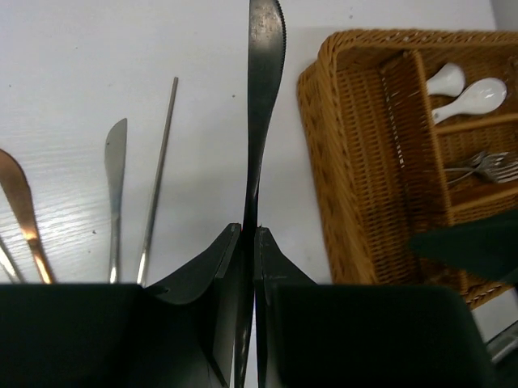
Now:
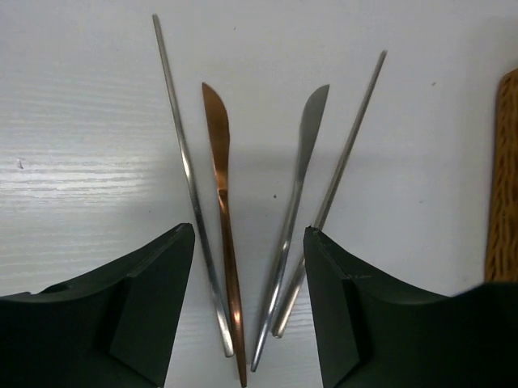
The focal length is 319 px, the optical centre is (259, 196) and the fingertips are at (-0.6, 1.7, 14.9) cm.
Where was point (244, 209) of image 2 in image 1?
[65, 250]
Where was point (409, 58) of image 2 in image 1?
[202, 80]
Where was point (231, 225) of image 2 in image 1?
[52, 269]
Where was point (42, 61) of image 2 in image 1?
out of view
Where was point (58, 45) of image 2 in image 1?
out of view
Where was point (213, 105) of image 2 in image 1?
[1, 164]
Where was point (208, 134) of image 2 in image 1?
[4, 192]
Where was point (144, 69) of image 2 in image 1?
out of view
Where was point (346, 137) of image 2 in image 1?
[156, 164]
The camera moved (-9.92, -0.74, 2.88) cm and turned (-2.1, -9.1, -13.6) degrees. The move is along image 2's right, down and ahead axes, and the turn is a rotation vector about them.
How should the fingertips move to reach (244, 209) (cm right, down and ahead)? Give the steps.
Match in image 1: (65, 250)
Lens distortion: small
With the camera's turn undone = (65, 250) rotated by (2.1, 9.1, 13.6) degrees = (124, 197)
Disparity in x = 124 - 244 = -120 px
Pixels from centre = 124 - 259 = -135 px
Depth = (focal length × move right - pixels from centre × move ahead) / disparity = (319 × (-9.92) - (-135) × 2.88) / (-120) = (-3164.48 - (-388.8)) / (-120) = -2775.68 / (-120) = 23.1 cm
Right of the camera = (x - centre x) × depth / focal length = (244 - 259) × 23.1 / 319 = -1.1 cm
Down from the camera = (y - centre y) × depth / focal length = (209 - 196) × 23.1 / 319 = 0.9 cm
From the fingertips = (right, down, depth) - fingertips = (-1.1, 0.9, 23.1) - (-0.6, 1.7, 14.9) = (-0.5, -0.8, 8.2) cm
Between the fingers? no
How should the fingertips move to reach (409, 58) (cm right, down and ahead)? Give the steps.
Match in image 1: (202, 80)
Lens distortion: small
With the camera's turn undone = (202, 80) rotated by (2.1, 9.1, 13.6) degrees = (283, 63)
Disparity in x = 283 - 409 = -126 px
Pixels from centre = 283 - 259 = 24 px
Depth = (focal length × move right - pixels from centre × move ahead) / disparity = (319 × (-9.92) - 24 × 2.88) / (-126) = (-3164.48 - 69.12) / (-126) = -3233.6 / (-126) = 25.7 cm
Right of the camera ≈ 12.2 cm
Down from the camera ≈ -11.3 cm
From the fingertips = (right, down, depth) - fingertips = (12.2, -11.3, 25.7) - (-0.6, 1.7, 14.9) = (12.8, -13.0, 10.8) cm
Between the fingers? no
